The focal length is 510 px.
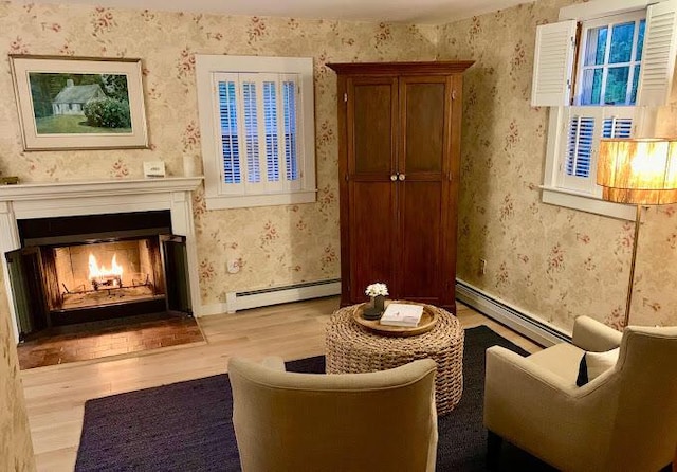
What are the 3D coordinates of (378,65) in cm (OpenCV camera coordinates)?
(28, -121, 360)

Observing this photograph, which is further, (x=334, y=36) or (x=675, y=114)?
(x=334, y=36)

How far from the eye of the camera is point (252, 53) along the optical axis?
3.91 meters

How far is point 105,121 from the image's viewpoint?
3629 millimetres

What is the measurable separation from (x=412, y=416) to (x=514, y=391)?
76cm

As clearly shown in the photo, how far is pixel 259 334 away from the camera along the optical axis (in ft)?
12.5

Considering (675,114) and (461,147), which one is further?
(461,147)

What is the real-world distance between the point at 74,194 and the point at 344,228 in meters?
1.94

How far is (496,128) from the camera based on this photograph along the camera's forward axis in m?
3.86

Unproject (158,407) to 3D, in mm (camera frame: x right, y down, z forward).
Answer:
(-1007, 960, 2834)

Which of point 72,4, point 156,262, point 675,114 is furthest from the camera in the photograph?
point 156,262

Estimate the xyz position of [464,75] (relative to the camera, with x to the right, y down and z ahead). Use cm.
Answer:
(103, -131, 413)

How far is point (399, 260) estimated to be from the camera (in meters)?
3.94

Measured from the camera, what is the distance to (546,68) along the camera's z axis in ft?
10.6

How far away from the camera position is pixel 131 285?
4.09 metres

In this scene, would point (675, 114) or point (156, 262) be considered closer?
point (675, 114)

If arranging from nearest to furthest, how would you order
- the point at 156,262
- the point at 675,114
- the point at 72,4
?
the point at 675,114
the point at 72,4
the point at 156,262

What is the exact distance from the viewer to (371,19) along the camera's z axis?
13.6ft

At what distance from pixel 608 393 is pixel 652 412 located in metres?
0.15

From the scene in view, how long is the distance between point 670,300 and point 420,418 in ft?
6.14

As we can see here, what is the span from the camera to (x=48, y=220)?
11.8 ft

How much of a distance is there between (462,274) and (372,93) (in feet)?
5.93

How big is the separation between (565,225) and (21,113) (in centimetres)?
371
